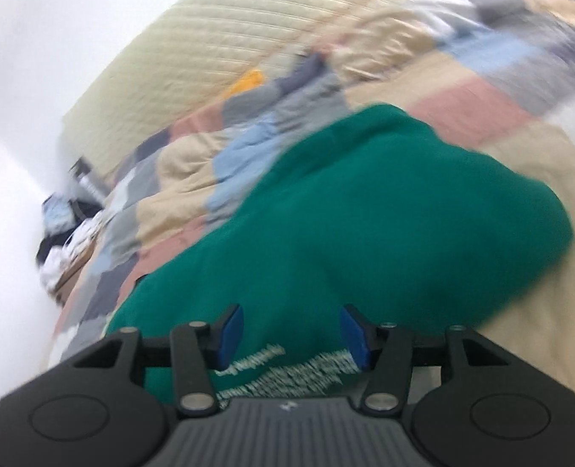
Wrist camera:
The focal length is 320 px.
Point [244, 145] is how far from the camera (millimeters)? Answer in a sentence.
It's 676 mm away.
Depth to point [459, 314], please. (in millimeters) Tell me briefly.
Estimated at 170 mm.
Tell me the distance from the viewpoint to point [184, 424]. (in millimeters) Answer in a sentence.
Its depth is about 48 mm.
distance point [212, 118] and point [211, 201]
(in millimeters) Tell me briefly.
Estimated: 267 mm.
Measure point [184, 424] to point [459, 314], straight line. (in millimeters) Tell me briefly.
About 175 mm, straight-line.
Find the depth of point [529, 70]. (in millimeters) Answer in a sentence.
It's 341 mm away.
